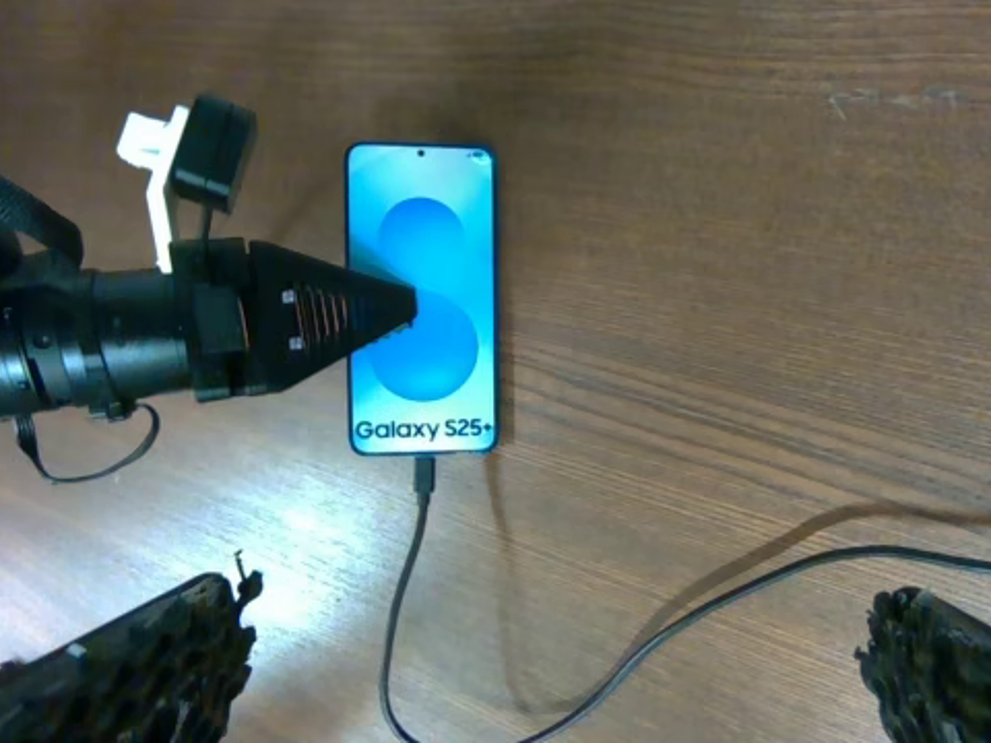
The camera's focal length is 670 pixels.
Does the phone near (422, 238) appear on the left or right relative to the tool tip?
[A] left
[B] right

A

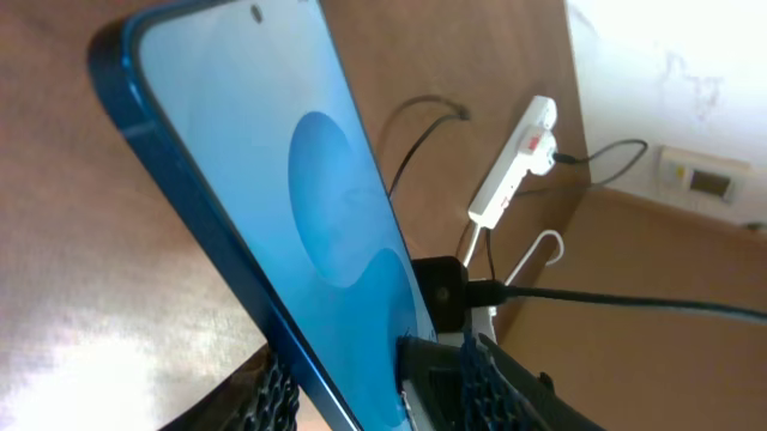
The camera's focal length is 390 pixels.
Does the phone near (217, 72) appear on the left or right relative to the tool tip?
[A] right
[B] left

B

